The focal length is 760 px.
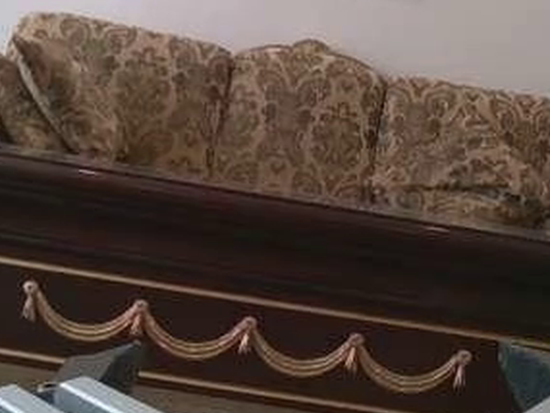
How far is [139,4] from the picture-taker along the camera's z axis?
110.35 inches

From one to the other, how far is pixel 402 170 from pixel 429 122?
7.96 inches

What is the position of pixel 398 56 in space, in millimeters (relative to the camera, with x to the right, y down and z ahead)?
(463, -563, 2812)

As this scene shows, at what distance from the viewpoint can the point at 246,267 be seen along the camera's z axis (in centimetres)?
74.6

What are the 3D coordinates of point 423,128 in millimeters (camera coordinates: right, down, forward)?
(489, -259, 2476)

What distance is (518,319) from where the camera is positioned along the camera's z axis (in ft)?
2.459

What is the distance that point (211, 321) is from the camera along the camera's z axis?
2.474 ft

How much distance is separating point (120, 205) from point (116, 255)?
52 mm

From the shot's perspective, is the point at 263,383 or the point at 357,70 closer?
the point at 263,383

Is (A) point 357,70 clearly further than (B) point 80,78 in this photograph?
Yes

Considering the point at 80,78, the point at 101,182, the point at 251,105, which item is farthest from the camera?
the point at 251,105

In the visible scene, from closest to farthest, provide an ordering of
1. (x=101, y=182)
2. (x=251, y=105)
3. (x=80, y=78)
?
(x=101, y=182)
(x=80, y=78)
(x=251, y=105)

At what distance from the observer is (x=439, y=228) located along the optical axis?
720mm

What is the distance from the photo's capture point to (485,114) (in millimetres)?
2475

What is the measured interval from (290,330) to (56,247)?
244 millimetres

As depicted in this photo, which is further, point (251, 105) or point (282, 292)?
point (251, 105)

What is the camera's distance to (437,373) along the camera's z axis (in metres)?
0.758

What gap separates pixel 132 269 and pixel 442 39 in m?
2.307

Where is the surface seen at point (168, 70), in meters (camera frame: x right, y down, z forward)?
(-0.350, -0.452, 2.495)

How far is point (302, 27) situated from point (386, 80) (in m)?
0.427

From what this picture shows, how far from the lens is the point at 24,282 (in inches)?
29.59

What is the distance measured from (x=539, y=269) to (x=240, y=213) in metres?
0.296

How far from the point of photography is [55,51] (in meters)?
2.022
